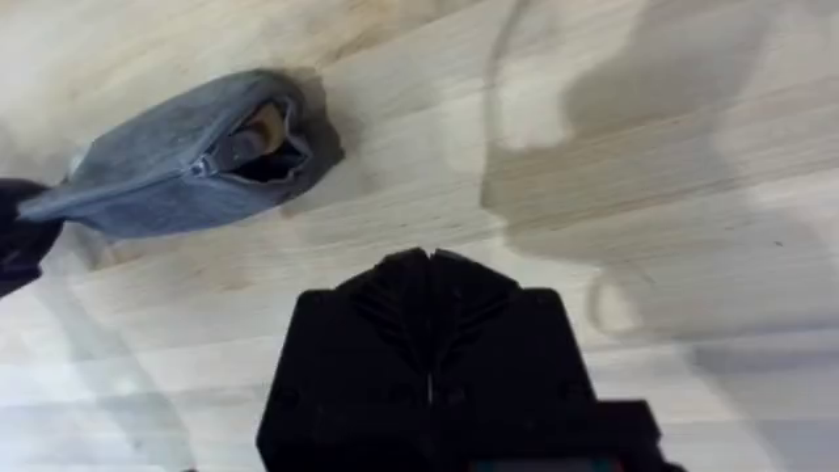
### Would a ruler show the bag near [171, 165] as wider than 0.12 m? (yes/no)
no

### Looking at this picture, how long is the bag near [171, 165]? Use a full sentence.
Tip to tip, the bag near [171, 165] measures about 0.181 m.

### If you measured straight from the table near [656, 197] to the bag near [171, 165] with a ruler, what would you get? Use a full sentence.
The real-world distance between the table near [656, 197] and the bag near [171, 165] is approximately 0.276 m.

